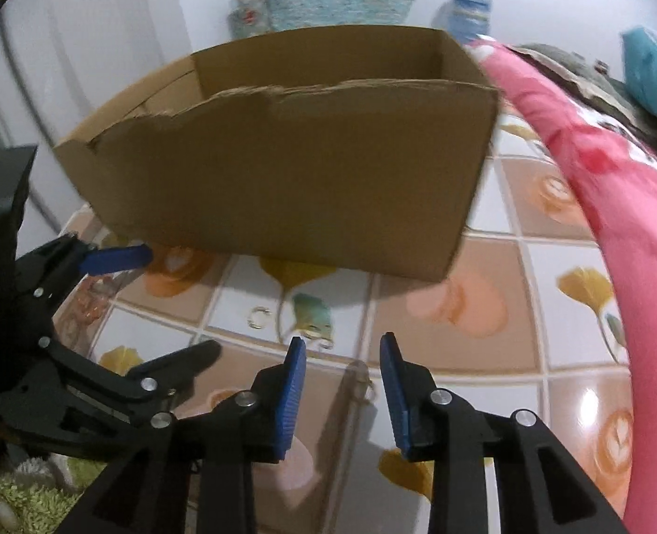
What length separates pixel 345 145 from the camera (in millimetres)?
105

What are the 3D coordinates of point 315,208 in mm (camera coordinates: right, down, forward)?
(-6, -29, 139)

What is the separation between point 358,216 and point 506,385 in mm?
114

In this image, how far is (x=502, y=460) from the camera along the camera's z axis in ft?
0.19

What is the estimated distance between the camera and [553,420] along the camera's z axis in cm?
9.4

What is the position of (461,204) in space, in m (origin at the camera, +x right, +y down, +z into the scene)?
(0.057, -0.027, 0.113)

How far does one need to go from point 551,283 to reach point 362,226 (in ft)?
0.42

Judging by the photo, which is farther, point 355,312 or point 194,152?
point 355,312

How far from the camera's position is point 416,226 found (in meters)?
0.13

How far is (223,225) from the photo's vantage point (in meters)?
0.17

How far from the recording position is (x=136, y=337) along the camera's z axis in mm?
162

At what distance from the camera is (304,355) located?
12.0 centimetres

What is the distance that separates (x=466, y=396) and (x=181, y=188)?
189 mm

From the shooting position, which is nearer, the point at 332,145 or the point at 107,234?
the point at 332,145

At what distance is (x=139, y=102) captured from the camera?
216mm

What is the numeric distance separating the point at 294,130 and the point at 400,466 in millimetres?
152
